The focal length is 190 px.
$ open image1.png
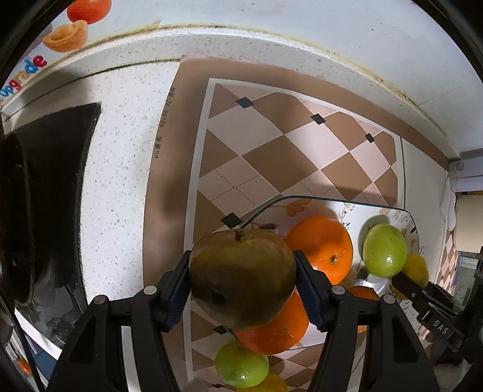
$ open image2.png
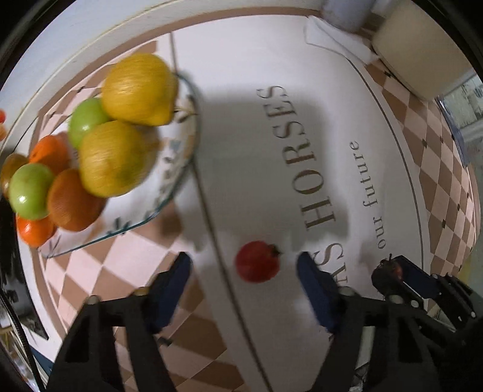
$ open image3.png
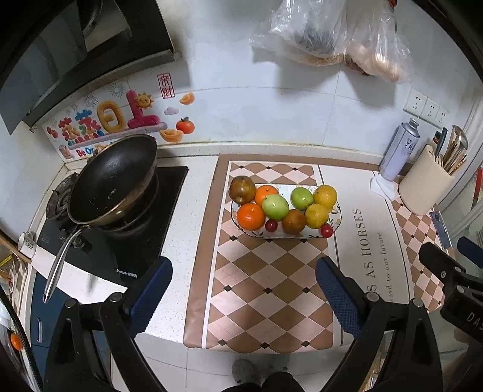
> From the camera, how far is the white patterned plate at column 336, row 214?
around 42.3 cm
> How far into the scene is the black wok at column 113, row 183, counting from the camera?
around 47.0 cm
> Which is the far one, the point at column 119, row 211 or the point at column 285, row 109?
the point at column 285, row 109
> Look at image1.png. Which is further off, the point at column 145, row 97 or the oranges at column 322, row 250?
the point at column 145, row 97
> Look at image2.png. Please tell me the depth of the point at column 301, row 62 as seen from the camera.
around 15.9 cm
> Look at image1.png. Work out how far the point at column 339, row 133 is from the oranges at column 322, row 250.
around 14.1 cm
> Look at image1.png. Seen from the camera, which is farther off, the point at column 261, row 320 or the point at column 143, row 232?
the point at column 143, row 232
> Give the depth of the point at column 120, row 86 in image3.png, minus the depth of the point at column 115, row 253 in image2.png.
24.6 cm
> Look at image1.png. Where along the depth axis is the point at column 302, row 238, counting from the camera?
around 12.7 cm
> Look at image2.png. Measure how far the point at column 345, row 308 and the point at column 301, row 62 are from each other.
around 23.2 cm
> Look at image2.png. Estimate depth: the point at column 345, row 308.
around 6.2 cm
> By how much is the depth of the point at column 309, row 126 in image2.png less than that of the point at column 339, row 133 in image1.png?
2.9 cm
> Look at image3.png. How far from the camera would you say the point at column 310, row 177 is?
around 52.8 cm
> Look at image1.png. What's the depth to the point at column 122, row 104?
around 15.2 cm
